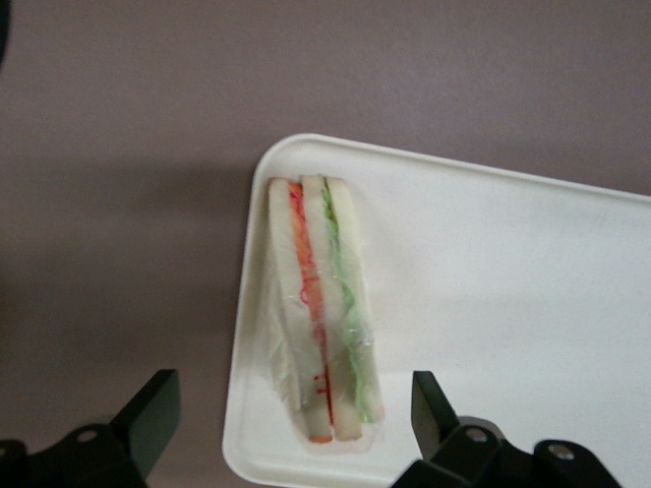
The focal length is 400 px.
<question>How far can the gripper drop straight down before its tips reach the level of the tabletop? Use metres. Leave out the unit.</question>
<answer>0.11</answer>
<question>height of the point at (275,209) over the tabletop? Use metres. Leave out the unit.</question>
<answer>0.02</answer>
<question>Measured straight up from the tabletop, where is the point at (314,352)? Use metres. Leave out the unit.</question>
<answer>0.08</answer>
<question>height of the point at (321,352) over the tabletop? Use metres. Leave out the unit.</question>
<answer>0.08</answer>
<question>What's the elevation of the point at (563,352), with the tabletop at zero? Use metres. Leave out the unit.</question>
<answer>0.00</answer>
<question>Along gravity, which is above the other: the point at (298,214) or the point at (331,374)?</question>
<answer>point at (331,374)</answer>
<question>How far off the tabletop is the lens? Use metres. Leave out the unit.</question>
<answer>0.26</answer>
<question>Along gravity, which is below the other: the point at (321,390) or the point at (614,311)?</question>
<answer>point at (614,311)</answer>
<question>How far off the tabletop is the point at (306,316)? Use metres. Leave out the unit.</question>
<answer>0.07</answer>
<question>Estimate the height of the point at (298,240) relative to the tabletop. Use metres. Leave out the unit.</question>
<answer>0.04</answer>
